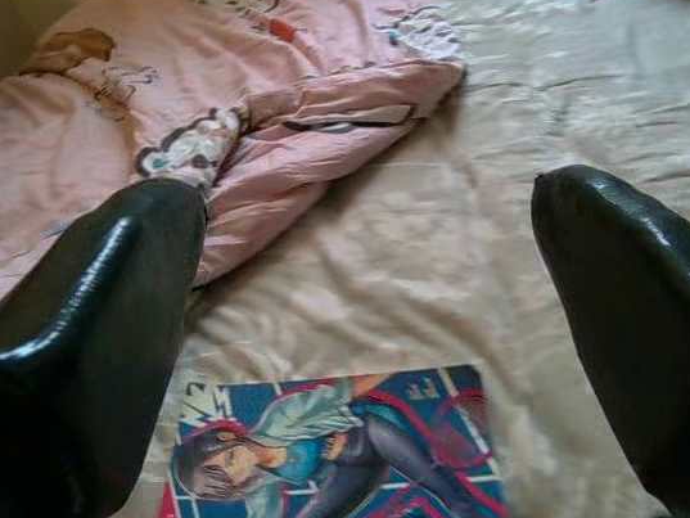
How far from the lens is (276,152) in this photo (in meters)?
0.367

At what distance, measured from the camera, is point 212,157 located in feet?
1.162

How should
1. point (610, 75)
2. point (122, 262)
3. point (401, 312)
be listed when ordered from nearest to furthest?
point (122, 262)
point (401, 312)
point (610, 75)

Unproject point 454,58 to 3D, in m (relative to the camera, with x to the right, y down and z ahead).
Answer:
(0.107, -0.196, 0.485)

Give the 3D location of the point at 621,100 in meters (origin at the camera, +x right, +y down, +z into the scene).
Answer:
(0.244, -0.140, 0.431)

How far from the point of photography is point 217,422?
0.256m

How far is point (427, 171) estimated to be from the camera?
393mm

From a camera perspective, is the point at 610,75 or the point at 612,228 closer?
the point at 612,228

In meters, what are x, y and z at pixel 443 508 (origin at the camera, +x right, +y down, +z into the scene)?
(0.043, 0.107, 0.219)

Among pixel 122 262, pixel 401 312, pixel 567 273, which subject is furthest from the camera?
pixel 401 312

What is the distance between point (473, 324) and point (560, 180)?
0.696 ft

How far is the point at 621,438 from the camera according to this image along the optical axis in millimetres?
76

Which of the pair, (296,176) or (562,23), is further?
(562,23)

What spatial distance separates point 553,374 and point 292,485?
0.473 feet

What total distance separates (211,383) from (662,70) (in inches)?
18.87

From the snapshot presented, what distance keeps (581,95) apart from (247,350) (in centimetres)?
36.7

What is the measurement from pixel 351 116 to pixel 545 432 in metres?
0.265

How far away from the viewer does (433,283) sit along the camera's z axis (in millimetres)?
315

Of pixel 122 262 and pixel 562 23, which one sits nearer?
pixel 122 262

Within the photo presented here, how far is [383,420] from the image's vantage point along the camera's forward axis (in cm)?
24.7

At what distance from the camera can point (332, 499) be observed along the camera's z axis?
0.227 m

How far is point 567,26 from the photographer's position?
53.5cm

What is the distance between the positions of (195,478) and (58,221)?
0.233m
